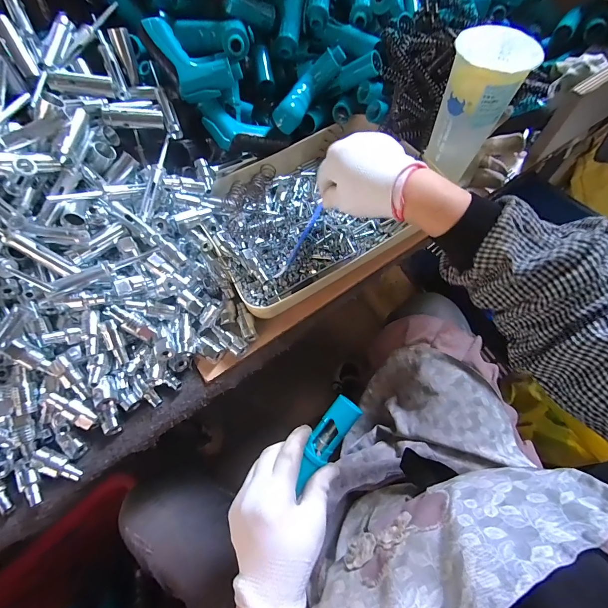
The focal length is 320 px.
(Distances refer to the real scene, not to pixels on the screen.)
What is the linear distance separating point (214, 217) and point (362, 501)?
0.42 meters

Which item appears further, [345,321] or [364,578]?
[345,321]

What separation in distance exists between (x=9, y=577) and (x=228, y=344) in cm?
73.7

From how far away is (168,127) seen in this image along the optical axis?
1.379 ft

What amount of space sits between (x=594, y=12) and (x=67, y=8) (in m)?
0.89

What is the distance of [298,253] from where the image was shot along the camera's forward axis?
1.353ft

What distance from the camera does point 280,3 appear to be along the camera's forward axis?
0.47 metres

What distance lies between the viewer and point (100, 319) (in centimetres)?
35.7

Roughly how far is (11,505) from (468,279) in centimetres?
52.3

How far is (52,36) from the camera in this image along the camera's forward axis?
1.323 ft

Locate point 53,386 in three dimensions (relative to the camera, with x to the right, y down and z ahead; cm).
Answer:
(-28.1, 9.3, 35.7)

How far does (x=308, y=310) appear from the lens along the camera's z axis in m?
0.41

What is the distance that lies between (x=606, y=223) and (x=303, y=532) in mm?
366

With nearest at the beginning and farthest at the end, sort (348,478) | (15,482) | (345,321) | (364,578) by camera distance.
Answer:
(364,578) → (15,482) → (348,478) → (345,321)

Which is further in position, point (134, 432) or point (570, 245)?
point (134, 432)

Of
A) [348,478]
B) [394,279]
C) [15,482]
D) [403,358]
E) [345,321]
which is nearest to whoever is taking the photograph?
[15,482]

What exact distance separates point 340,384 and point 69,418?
0.67 metres

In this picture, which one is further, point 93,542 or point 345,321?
point 345,321

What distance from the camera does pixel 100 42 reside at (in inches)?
16.91

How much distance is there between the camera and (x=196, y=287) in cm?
40.1

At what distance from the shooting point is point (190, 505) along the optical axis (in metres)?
0.47

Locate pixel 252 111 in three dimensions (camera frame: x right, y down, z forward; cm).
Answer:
(-7.9, -29.6, 48.9)

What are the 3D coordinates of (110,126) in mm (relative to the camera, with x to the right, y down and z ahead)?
(-245, -225, 403)
